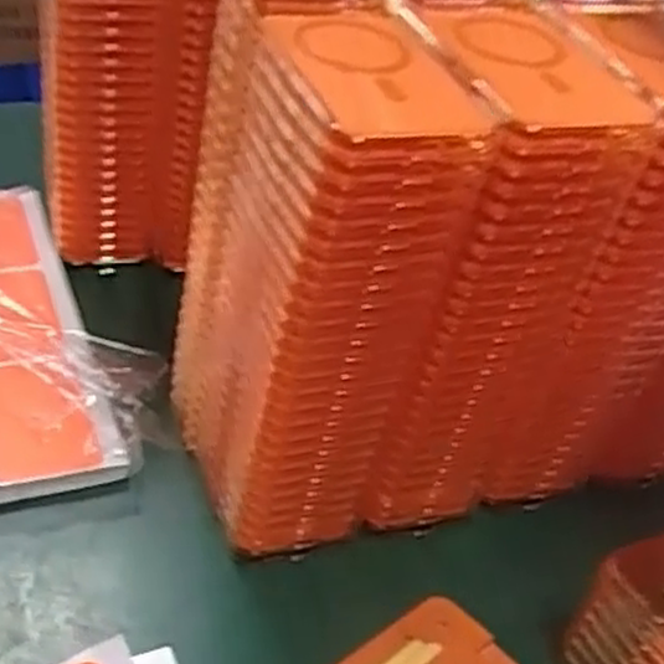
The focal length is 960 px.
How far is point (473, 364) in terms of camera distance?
0.52 meters

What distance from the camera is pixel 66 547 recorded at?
0.55 metres

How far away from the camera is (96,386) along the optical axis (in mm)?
629

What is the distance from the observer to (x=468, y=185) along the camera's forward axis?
1.403 feet

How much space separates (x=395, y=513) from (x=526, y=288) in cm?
16.9

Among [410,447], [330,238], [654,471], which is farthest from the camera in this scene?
[654,471]

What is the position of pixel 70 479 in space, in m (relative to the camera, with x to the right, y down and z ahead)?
(-0.162, 0.091, 0.583)

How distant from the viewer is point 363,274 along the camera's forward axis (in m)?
0.43

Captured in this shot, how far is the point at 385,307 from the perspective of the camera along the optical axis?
0.46 meters

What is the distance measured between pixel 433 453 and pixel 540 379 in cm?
7.2

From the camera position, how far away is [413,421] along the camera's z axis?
532 millimetres

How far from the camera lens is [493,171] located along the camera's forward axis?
0.43 m

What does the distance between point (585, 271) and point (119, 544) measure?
30.3 cm

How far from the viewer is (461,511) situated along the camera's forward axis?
601 millimetres

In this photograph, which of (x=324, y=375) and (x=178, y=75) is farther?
(x=178, y=75)

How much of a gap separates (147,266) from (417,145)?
1.444ft

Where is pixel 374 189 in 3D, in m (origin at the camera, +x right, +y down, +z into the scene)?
(0.017, -0.058, 0.401)

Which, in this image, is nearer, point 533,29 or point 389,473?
point 533,29

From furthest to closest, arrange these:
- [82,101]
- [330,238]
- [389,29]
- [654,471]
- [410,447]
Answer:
[82,101], [654,471], [410,447], [389,29], [330,238]

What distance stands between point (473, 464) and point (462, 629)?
0.13 m

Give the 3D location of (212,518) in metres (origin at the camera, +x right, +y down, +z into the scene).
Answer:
(-0.073, 0.115, 0.586)

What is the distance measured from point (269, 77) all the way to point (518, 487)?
1.017ft

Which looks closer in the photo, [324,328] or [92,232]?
[324,328]
